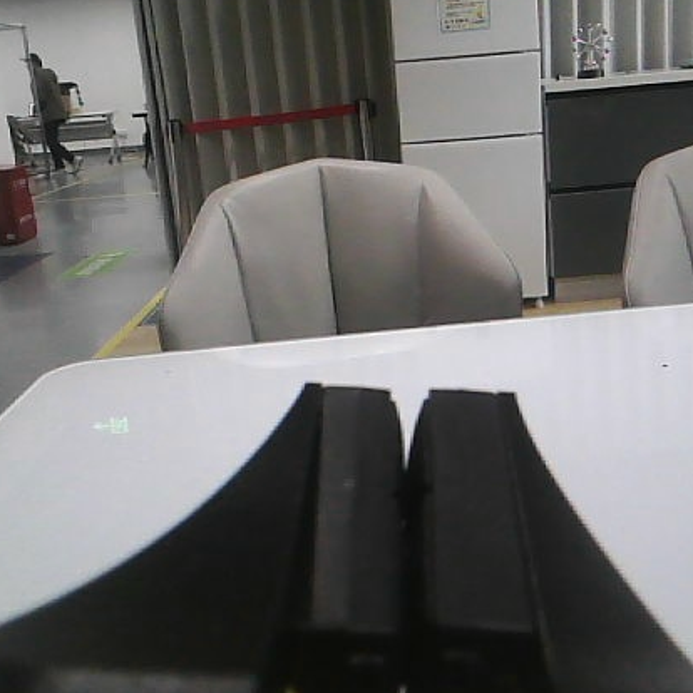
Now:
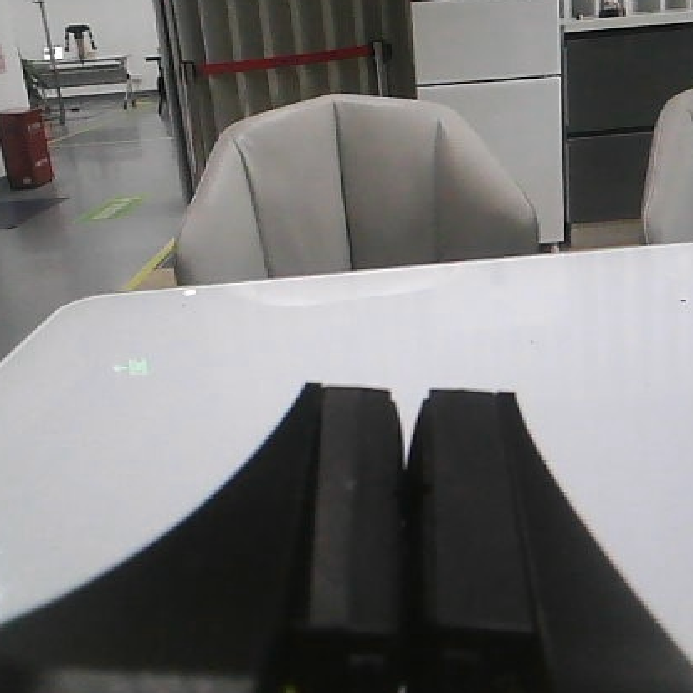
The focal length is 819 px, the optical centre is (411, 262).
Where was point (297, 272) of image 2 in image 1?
[282, 333]
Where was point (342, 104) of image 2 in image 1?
[327, 168]
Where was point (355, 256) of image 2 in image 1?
[341, 320]
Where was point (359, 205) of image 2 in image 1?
[344, 266]
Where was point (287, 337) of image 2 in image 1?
[273, 404]
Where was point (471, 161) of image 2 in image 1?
[455, 223]
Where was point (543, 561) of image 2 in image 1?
on the gripper
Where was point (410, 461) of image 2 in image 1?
on the gripper
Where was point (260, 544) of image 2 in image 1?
on the gripper
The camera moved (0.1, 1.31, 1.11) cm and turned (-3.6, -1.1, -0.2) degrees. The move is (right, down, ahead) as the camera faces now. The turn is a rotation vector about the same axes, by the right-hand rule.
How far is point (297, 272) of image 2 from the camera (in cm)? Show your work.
Match in image 1: (282, 333)
Lens distortion: small
Corrected for the turn = (282, 333) rotated by (3.6, 1.1, 0.2) degrees = (298, 281)
Shift in y = 281 − 272 = 9 px, too small to triangulate
Depth ≈ 116.2 cm
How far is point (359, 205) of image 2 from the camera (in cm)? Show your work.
Match in image 1: (344, 266)
Lens distortion: small
Corrected for the turn = (344, 266) rotated by (3.6, 1.1, 0.2) degrees = (360, 214)
Shift in y = 214 − 205 = 9 px, too small to triangulate
Depth ≈ 118.4 cm
